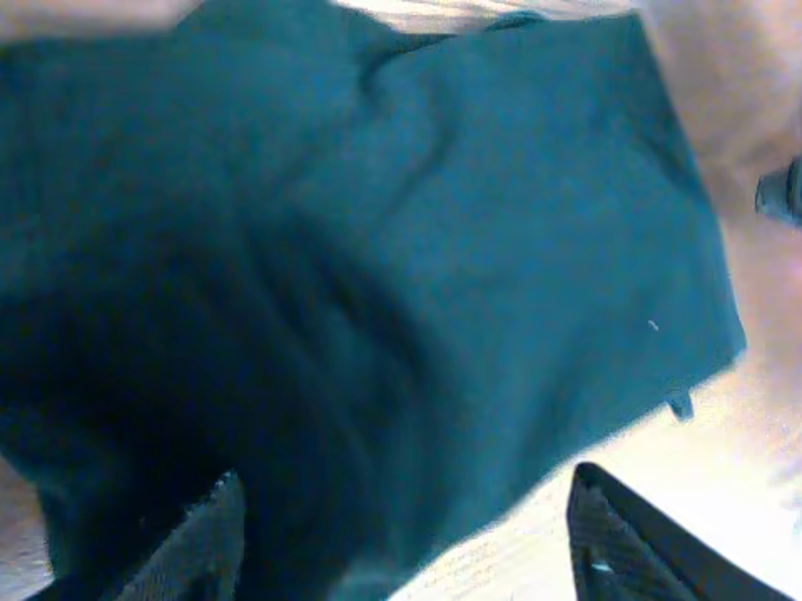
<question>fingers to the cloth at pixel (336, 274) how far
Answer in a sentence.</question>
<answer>That's about 7.8 centimeters.</answer>
